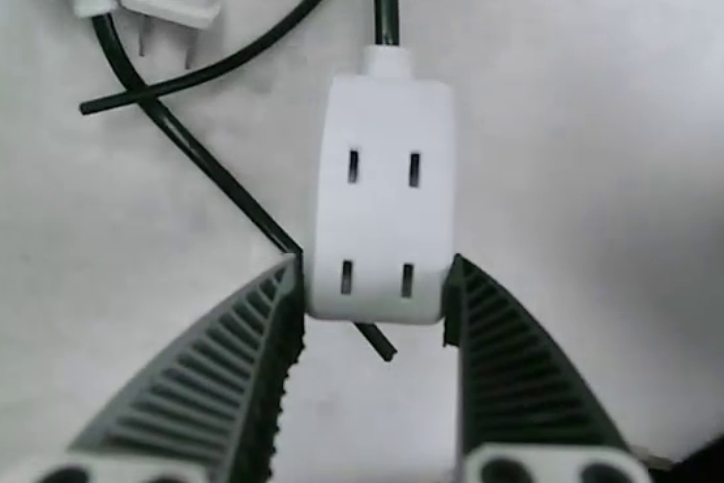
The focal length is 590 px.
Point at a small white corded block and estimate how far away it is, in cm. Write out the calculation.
Pixel: (384, 248)
Edges: (373, 321), (405, 50)
Apparent span = √((405 - 373)² + (321 - 50)²) = 273 px
Physical span ≈ 5.5 cm
Depth = focal length × physical span / apparent span = 590 × 5.5 / 273 = 11.9 cm
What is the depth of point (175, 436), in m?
0.080
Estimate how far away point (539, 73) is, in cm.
16.8
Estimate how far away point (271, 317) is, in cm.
10.4
